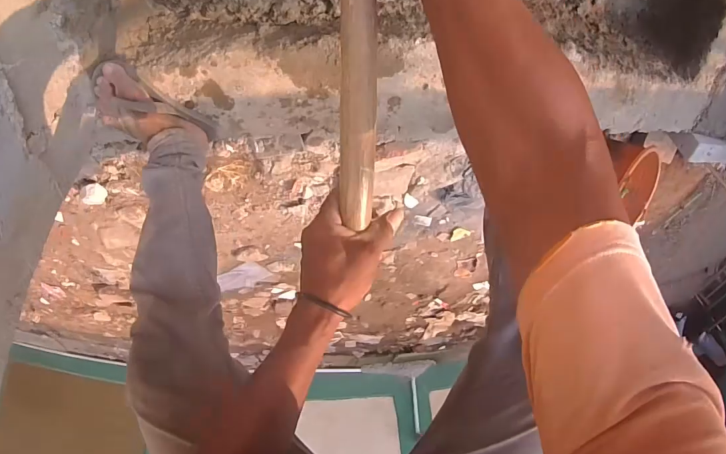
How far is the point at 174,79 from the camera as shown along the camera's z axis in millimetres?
593

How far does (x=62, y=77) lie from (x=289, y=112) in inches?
16.11

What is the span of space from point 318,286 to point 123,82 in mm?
483

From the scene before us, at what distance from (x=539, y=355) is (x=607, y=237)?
6.8 centimetres

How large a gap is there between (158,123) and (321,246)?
39.5cm

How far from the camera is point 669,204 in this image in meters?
1.415

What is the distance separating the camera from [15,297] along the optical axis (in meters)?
0.413

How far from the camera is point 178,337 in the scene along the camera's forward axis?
1.454ft

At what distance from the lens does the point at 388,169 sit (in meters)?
1.016

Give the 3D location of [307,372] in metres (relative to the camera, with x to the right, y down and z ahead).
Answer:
(-0.047, 0.135, 0.360)

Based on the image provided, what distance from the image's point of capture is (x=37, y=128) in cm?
46.7

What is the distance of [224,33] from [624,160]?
100.5 centimetres

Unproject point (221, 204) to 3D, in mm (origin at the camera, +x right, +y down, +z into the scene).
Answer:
(-389, -56, 1082)

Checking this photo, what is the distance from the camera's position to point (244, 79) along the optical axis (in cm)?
61.6

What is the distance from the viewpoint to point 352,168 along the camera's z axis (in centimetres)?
35.5

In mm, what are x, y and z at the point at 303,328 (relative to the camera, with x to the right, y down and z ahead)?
(-51, 91, 354)

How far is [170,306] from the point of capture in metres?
0.465
